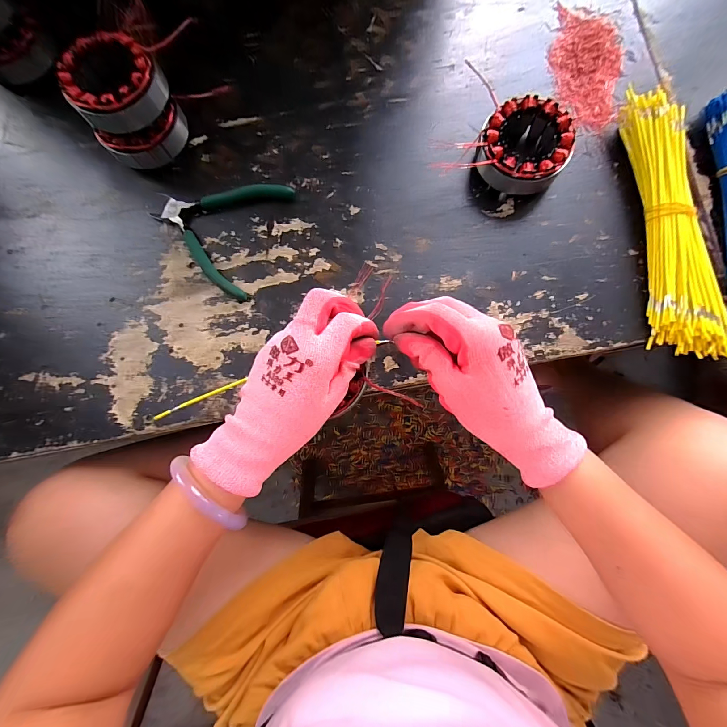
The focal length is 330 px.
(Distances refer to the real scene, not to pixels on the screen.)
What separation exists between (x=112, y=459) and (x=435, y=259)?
43.6cm

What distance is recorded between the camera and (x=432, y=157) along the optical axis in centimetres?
35.8

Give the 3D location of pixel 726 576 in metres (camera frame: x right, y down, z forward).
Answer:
(0.233, 0.137, 0.209)

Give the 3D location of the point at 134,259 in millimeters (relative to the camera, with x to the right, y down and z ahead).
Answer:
(-248, -113, 353)

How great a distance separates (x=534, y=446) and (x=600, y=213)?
278 mm

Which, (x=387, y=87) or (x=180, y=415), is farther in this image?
(x=387, y=87)

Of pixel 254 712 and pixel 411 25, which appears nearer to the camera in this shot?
pixel 254 712

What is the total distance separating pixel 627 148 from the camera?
1.092 ft

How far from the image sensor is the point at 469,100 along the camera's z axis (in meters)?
0.364

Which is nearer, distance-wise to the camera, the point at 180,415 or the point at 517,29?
the point at 180,415

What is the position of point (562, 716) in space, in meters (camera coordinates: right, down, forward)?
(0.175, 0.311, 0.286)

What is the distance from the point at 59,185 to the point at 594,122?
0.590 m

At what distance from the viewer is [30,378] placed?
33.1 cm

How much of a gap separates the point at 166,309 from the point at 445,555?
1.387 ft

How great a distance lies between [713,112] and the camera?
1.080ft

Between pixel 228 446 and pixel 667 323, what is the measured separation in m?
0.396

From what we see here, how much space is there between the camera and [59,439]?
31.9 cm

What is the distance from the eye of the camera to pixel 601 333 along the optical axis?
31.9 centimetres

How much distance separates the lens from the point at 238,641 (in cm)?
33.7

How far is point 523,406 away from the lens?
21.2 centimetres

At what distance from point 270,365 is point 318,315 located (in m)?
0.049
